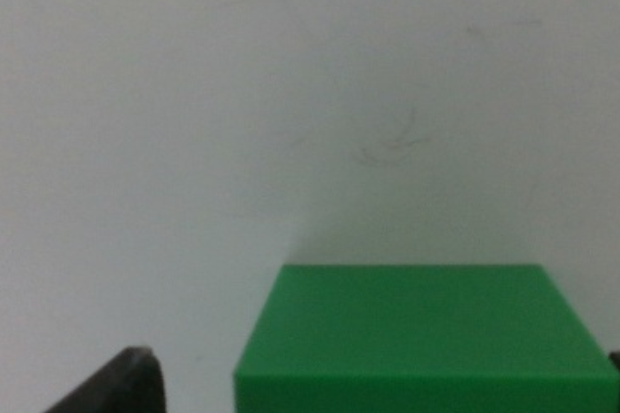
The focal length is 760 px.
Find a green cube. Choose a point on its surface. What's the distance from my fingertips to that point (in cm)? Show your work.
Where the fingertips would meet: at (381, 404), depth ≈ 11.9 cm
Green cube: at (427, 378), depth ≈ 10.1 cm
Ahead = object depth − fingertip depth = 10.1 − 11.9 = -1.8 cm
Right of the fingertips ≈ 0.5 cm
Down from the fingertips ≈ -0.8 cm
Distance = √(ahead² + right² + down²) = √((-1.8)² + 0.5² + (-0.8)²) = 2.0 cm
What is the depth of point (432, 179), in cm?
15.3
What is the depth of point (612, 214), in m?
0.154
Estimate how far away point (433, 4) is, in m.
0.146
